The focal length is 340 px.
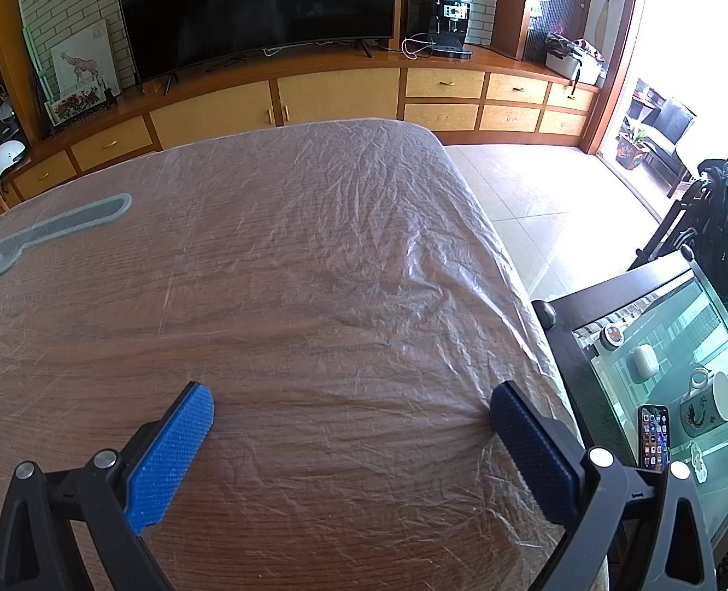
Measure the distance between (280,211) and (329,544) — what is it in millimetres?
151

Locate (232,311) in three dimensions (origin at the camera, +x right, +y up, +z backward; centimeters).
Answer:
(-5.4, -0.6, -13.2)

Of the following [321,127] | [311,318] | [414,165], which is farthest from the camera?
[321,127]

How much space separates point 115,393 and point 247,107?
4.771 feet

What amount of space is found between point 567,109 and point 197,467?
2296mm

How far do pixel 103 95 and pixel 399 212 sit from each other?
1.836m

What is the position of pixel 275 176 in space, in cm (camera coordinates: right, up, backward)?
(-5.2, 7.1, -18.7)

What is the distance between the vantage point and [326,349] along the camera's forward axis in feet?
0.405

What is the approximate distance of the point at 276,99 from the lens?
4.048ft

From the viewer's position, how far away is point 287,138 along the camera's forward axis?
213mm

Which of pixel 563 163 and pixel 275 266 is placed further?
pixel 563 163

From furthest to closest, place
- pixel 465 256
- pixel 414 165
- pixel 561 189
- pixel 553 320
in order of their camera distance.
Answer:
pixel 561 189 → pixel 553 320 → pixel 414 165 → pixel 465 256

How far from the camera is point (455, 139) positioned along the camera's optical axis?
64.38 inches

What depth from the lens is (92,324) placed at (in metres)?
0.124

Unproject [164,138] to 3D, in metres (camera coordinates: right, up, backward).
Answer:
(-0.884, 0.705, -1.191)

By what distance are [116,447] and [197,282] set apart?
0.082m

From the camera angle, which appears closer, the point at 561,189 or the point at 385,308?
the point at 385,308

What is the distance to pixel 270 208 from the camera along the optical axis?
0.169 metres

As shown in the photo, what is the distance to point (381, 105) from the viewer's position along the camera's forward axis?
1387 millimetres

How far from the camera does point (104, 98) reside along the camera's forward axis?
1.067m

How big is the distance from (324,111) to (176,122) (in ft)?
2.185

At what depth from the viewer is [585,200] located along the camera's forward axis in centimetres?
147.1

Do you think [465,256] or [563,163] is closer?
[465,256]
